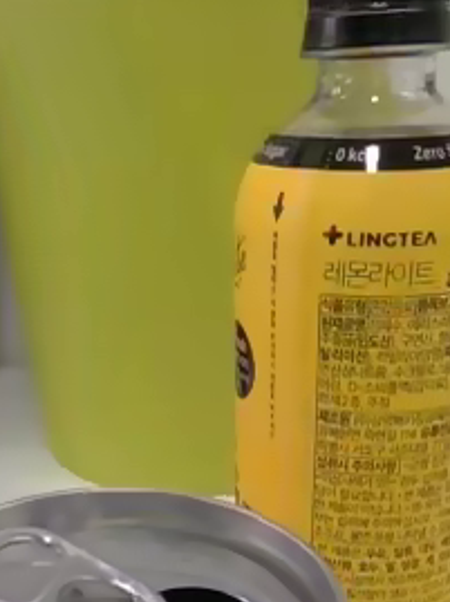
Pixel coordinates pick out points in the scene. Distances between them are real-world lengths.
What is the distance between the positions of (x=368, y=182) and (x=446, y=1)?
4.1 centimetres

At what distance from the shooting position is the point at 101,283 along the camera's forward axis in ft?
1.21

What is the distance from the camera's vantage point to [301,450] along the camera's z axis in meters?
0.21

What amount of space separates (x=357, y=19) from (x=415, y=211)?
0.135 ft

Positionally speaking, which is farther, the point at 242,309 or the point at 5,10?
the point at 5,10

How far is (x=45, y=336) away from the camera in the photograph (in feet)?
1.31

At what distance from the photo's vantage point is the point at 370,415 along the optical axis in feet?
0.65

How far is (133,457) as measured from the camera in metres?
0.40

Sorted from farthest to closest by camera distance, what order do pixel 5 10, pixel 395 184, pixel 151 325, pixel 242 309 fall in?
pixel 151 325
pixel 5 10
pixel 242 309
pixel 395 184

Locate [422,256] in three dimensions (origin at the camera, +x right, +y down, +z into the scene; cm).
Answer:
(4.0, -0.8, 19.0)

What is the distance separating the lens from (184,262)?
36.0 centimetres

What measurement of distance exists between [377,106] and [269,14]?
0.14 m

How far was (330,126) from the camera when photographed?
19.8 centimetres

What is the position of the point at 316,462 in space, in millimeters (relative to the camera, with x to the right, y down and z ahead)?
(21, 38, 205)

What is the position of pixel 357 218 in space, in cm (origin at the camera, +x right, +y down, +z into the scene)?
(2.6, -1.6, 18.9)

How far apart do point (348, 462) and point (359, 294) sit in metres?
0.04

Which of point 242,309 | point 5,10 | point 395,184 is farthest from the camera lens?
point 5,10

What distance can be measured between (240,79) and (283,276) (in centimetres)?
15.7

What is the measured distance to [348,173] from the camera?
191mm

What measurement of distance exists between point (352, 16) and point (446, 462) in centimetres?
9.9

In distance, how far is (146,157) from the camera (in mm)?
347

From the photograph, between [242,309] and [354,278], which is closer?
[354,278]

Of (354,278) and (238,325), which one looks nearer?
(354,278)
